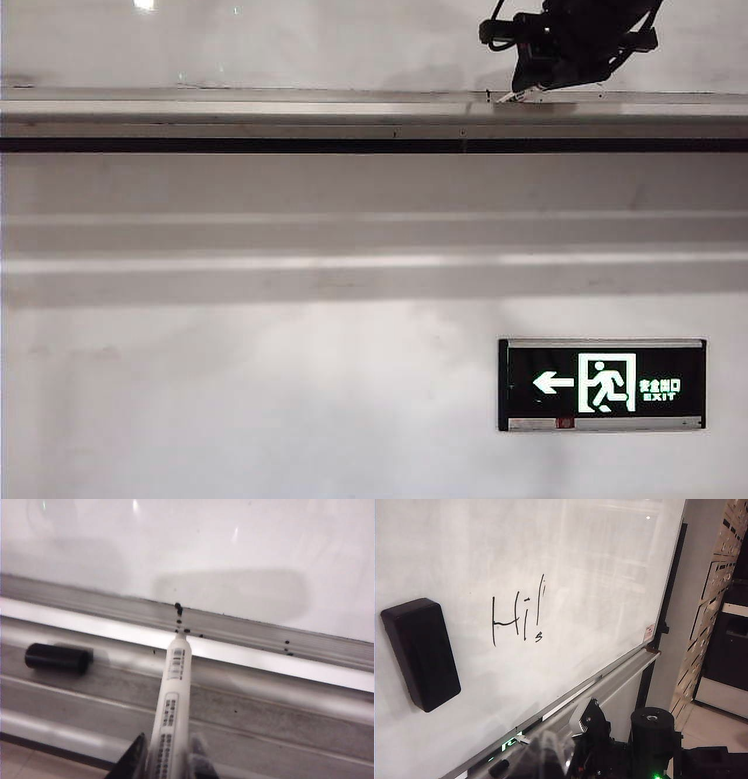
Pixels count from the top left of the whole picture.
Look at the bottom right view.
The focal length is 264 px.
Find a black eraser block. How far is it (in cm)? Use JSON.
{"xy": [421, 652], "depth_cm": 27.9}
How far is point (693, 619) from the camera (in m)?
1.06
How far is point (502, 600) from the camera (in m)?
0.38
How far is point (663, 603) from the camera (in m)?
1.08
